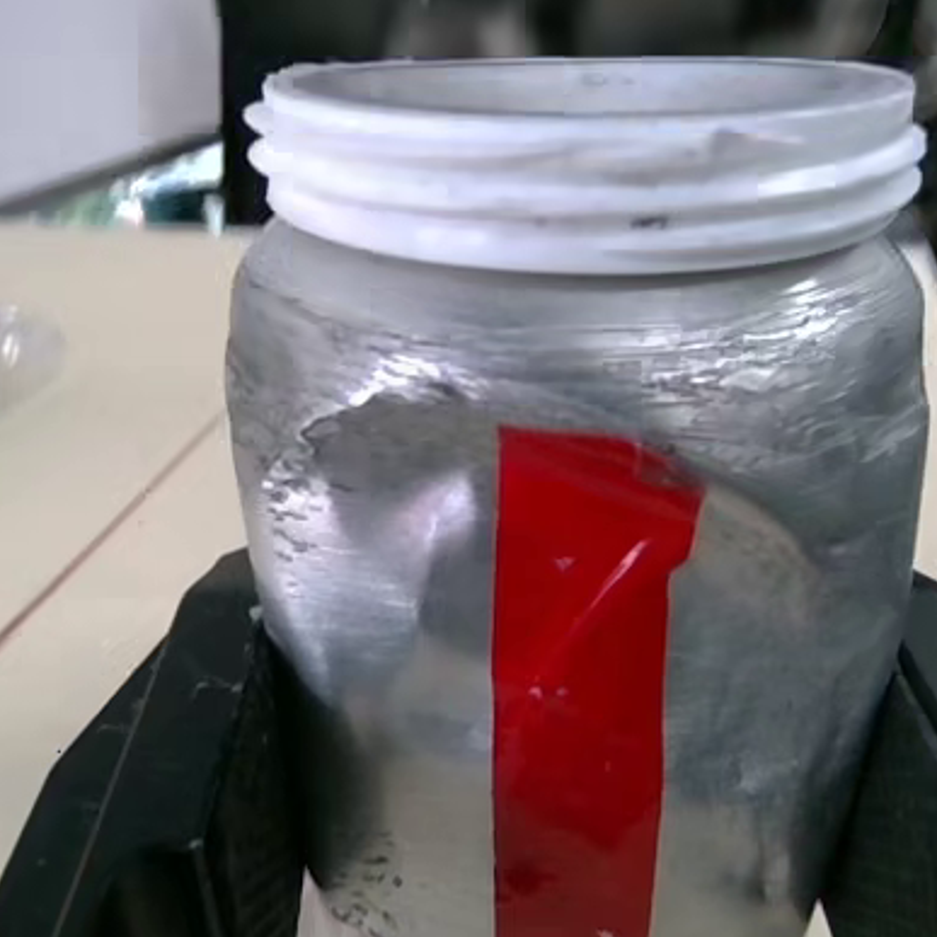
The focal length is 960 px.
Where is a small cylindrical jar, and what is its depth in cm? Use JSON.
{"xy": [582, 630], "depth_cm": 5.9}
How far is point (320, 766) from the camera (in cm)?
7.2
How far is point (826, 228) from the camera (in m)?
0.058
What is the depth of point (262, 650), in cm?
7.2
